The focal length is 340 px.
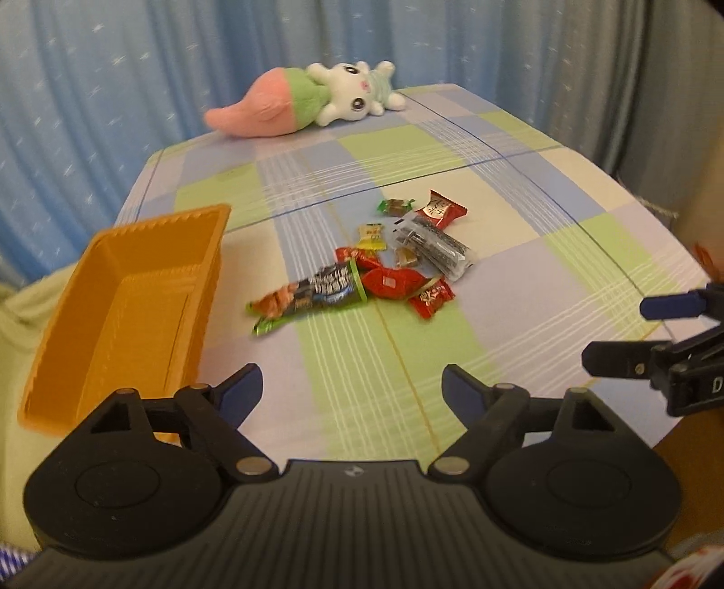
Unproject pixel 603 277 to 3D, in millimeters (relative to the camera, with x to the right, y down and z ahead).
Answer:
(283, -11, 304)

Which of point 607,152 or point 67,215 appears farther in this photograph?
point 607,152

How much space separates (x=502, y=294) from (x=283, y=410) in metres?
0.229

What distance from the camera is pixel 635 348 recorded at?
0.117 metres

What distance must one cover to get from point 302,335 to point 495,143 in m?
0.457

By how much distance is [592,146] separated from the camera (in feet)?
3.440

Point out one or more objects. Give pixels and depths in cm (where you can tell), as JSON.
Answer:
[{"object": "empty orange tray", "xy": [117, 308], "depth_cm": 34.8}, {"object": "long dark-and-green packet", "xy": [312, 290], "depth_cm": 30.5}, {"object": "clear sachet", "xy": [434, 247]}]

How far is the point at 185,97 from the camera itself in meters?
0.653

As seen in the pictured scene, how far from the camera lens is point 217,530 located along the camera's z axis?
0.130 ft

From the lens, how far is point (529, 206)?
39.3 centimetres

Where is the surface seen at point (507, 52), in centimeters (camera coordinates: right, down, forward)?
(47.7, -72.4, 77.5)

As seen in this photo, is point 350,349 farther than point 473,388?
Yes

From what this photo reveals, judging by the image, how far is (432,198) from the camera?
37.2 centimetres

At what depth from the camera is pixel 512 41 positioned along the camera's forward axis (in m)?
0.735

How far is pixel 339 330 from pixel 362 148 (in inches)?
13.62

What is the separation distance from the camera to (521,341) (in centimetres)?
27.4

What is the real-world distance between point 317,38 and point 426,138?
39.0cm
